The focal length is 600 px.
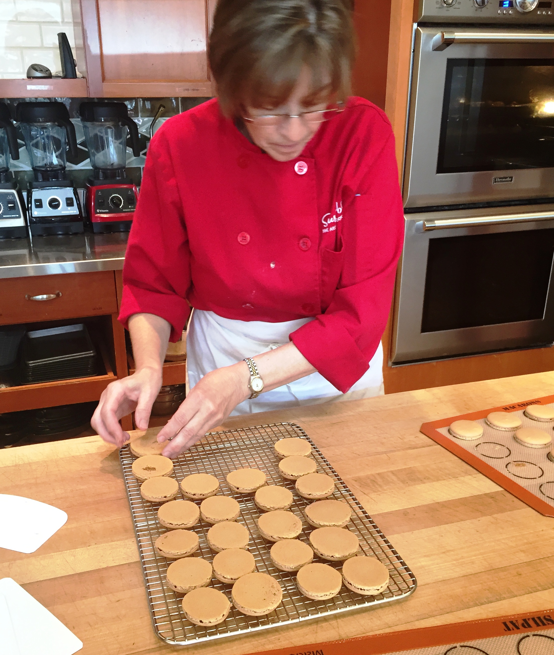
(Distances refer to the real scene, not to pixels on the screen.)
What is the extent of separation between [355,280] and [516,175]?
1.30 meters

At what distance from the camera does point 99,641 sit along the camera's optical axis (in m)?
0.67

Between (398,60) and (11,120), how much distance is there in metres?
1.41

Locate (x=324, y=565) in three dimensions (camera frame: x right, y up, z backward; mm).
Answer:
(61, -307, -774)

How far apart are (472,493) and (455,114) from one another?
1.46 m

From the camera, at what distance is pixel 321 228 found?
1156 millimetres

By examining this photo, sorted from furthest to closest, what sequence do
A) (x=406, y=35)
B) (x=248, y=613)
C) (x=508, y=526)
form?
(x=406, y=35) > (x=508, y=526) > (x=248, y=613)

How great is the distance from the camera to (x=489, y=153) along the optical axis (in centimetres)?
207

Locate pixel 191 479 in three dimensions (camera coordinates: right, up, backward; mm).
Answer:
(-135, -240, -943)

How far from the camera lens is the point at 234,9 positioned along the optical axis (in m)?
0.83

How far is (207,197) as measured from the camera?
3.76 feet

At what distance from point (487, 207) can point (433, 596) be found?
1.68m

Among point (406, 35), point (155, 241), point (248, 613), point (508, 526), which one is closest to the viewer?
point (248, 613)

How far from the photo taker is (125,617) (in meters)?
0.70

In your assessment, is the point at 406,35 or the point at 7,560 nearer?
the point at 7,560

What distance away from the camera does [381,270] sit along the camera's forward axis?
1114 mm

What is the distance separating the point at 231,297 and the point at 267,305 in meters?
0.07

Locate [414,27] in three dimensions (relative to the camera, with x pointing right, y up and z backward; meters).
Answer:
(0.43, 0.94, -1.88)

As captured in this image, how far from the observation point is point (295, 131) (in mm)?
886

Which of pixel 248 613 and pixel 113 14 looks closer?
pixel 248 613

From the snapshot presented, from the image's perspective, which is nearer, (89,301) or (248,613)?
(248,613)

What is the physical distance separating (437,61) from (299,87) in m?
1.28

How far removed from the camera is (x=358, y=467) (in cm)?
100
